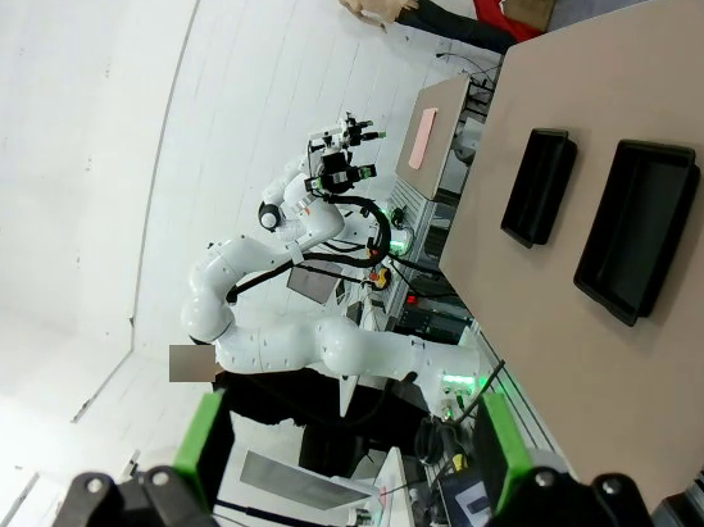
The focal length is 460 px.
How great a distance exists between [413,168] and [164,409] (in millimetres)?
2418

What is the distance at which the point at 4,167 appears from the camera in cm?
314.1

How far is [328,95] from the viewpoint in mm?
3396

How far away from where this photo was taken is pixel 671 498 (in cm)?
26.4

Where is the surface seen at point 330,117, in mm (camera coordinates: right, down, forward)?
(-168, -1138, 3442)

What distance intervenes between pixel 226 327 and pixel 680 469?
3.010 feet

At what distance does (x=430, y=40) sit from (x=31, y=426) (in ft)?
13.353

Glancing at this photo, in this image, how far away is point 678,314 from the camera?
14.46 inches

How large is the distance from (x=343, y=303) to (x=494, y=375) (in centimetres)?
234.7

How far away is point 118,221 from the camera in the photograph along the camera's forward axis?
3410mm

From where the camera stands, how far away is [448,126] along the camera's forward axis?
202.5 cm

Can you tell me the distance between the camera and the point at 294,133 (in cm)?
343.8

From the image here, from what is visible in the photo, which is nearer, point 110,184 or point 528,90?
point 528,90

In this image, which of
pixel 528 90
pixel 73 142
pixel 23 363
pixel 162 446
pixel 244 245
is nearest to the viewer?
pixel 528 90

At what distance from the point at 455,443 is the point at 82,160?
3.547 metres

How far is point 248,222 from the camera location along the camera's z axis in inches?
140.36

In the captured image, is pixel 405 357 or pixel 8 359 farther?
pixel 8 359

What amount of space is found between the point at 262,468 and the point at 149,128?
2.978 meters

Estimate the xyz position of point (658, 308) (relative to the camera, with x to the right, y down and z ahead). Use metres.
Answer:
(0.317, 0.045, 0.398)

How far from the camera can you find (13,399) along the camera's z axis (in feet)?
7.991

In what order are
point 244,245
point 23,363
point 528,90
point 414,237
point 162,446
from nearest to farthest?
point 528,90 < point 244,245 < point 414,237 < point 162,446 < point 23,363

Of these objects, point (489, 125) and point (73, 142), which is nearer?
point (489, 125)

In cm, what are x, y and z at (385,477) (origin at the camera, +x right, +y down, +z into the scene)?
(11.0, 69.6, 137.6)
